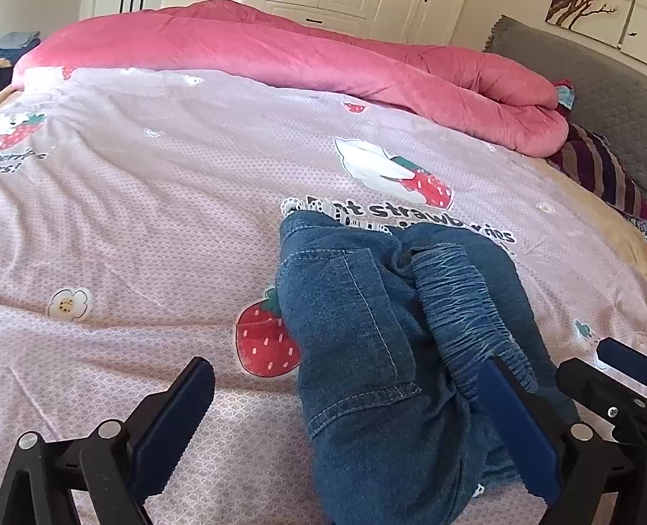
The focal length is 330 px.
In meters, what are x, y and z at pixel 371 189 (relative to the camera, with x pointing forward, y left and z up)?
(0.349, -0.051, 0.079)

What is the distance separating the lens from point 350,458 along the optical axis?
0.109 meters

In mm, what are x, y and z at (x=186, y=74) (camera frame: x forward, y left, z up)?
(501, 255, 344)

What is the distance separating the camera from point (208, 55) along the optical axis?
52.4cm

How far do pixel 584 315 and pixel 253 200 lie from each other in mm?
366

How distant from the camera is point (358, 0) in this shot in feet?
6.459

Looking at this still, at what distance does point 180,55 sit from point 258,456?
0.668 m

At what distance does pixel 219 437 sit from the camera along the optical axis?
14.4cm

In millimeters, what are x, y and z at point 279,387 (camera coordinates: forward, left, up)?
(175, 25, -70)

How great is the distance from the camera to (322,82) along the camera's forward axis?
1.895 ft

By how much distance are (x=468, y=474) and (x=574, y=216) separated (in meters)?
0.526

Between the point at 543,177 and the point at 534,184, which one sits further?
the point at 543,177

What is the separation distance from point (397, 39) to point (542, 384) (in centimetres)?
286.3

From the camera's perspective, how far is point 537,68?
129.9 centimetres

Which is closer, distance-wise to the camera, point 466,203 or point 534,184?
point 466,203

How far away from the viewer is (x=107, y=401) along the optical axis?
0.457 ft

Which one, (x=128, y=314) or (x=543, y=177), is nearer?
(x=128, y=314)

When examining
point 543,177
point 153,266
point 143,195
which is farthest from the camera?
point 543,177

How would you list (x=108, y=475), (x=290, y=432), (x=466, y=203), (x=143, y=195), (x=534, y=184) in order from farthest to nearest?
(x=534, y=184)
(x=466, y=203)
(x=143, y=195)
(x=290, y=432)
(x=108, y=475)

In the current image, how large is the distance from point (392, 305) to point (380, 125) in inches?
16.91

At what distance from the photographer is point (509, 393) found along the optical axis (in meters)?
0.083

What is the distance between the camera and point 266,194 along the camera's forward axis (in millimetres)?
303

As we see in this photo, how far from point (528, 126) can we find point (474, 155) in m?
0.524
